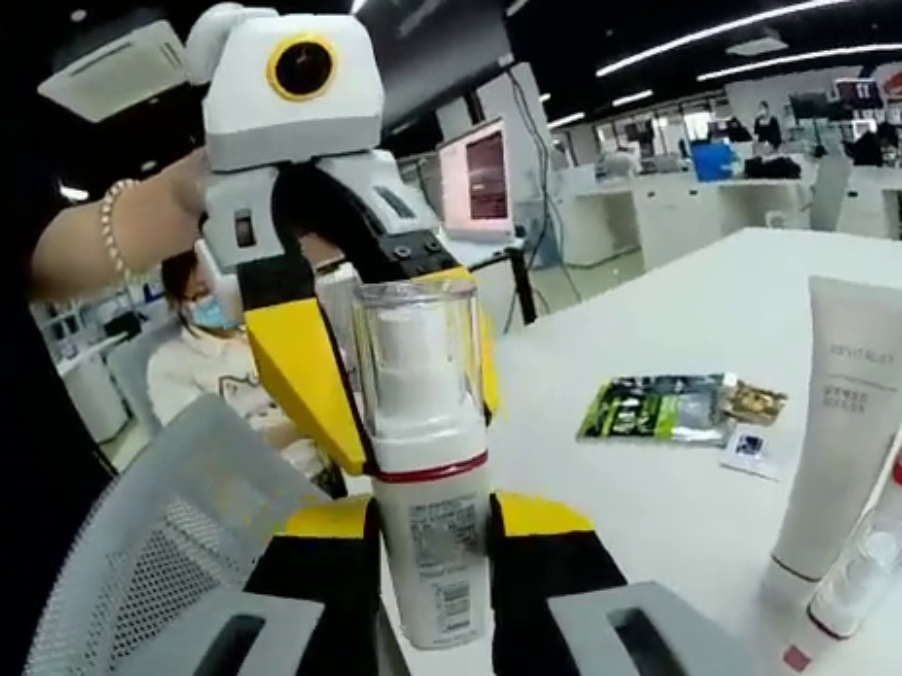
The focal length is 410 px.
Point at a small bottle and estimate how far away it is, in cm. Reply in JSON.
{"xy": [416, 329], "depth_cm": 9.2}
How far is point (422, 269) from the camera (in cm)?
13.3
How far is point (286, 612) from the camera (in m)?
0.053
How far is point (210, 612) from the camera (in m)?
0.049
